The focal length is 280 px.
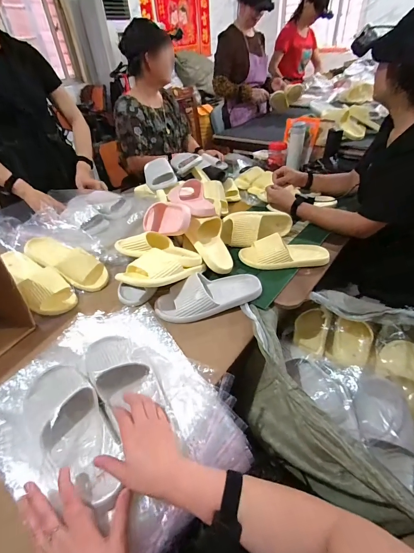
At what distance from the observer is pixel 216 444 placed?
0.480 metres

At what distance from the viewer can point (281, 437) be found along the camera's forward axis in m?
0.603

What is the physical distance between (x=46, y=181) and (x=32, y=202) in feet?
0.446

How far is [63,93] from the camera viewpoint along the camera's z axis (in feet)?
3.850

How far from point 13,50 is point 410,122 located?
4.641 feet

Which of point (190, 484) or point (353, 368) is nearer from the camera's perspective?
point (190, 484)

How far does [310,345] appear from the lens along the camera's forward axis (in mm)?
824

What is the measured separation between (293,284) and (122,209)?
2.163 feet

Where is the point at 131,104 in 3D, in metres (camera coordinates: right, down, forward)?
(-0.395, -0.899, 1.482)

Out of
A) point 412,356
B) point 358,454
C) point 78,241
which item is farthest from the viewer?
point 78,241

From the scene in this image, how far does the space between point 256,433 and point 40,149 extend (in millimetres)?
1255

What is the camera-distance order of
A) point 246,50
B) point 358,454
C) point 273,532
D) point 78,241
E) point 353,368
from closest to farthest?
point 273,532
point 358,454
point 353,368
point 78,241
point 246,50

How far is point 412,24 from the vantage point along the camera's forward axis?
756 millimetres

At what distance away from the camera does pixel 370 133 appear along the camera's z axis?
1699 mm

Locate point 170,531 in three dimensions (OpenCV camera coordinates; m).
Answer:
(-0.050, 0.350, 0.390)

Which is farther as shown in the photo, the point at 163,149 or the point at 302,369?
the point at 163,149

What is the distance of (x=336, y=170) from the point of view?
133.5 centimetres

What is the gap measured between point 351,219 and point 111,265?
79.5 centimetres

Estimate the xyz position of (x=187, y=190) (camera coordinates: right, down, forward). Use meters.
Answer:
(-0.069, -0.305, 1.012)

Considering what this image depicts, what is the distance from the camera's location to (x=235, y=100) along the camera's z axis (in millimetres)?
2055

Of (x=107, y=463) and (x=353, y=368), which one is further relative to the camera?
(x=353, y=368)

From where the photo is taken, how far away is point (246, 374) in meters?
0.704

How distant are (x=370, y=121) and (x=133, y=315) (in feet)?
6.342
